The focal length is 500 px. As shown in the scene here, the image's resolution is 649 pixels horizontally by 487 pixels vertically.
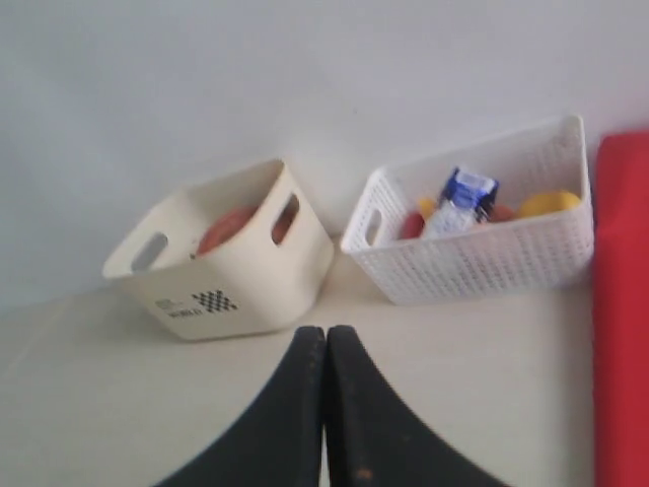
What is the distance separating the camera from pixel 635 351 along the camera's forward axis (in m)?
0.339

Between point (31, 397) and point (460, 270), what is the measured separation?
0.679 m

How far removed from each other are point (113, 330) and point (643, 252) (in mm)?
718

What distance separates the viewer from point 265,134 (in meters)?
0.599

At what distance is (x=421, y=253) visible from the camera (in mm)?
439

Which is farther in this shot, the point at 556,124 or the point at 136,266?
the point at 136,266

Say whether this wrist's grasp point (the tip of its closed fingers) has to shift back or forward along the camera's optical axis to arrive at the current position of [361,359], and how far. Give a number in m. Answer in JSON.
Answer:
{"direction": "back", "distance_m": 0.022}

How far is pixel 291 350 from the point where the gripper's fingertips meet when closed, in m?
0.022

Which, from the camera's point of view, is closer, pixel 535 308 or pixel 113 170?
pixel 535 308

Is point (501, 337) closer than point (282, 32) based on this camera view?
Yes

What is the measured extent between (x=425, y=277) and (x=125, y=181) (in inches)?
18.90

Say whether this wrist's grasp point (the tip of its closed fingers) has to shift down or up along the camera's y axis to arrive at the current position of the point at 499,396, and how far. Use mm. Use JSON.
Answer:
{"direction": "down", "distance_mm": 98}

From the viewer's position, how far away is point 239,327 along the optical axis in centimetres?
57.7

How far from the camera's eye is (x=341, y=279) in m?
0.600

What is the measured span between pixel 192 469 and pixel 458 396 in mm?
376

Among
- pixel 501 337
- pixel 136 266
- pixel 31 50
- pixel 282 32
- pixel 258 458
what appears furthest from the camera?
pixel 136 266

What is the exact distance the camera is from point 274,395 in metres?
0.085

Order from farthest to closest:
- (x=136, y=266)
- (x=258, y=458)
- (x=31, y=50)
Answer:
(x=136, y=266)
(x=31, y=50)
(x=258, y=458)

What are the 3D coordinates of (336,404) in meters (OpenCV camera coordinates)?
(0.002, 0.032, 0.090)

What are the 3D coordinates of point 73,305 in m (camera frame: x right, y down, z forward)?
(-0.467, 0.155, 0.947)

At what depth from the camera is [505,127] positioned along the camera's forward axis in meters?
0.501

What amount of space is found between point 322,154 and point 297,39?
0.140 metres

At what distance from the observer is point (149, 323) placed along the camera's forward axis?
751 mm

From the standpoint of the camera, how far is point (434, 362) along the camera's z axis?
43.9 cm

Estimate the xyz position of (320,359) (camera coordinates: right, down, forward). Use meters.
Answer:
(0.000, 0.027, 0.098)

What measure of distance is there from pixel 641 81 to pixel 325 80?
0.289 m

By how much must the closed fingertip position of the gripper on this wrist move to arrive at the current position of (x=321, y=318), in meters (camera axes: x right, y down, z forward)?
(-0.002, 0.073, 0.442)
